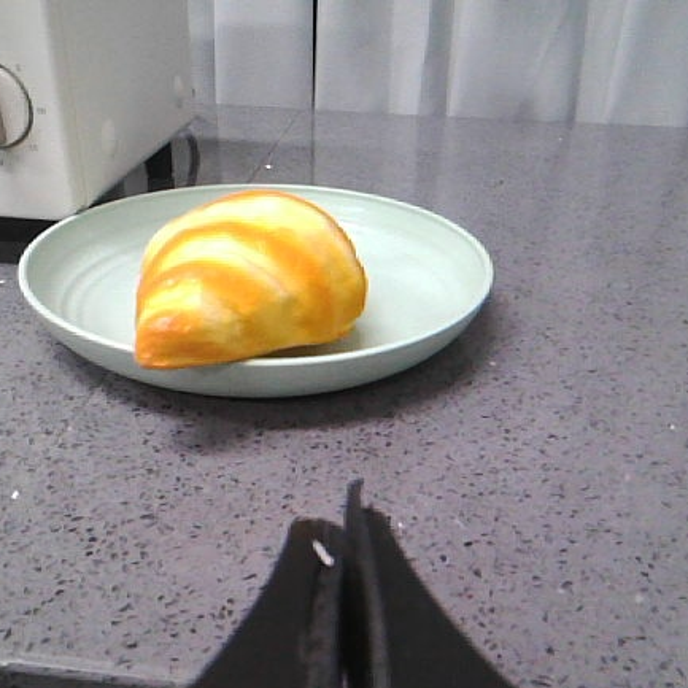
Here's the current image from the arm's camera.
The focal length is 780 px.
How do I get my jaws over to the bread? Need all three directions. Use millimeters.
left by 27mm, up by 10mm, forward by 146mm
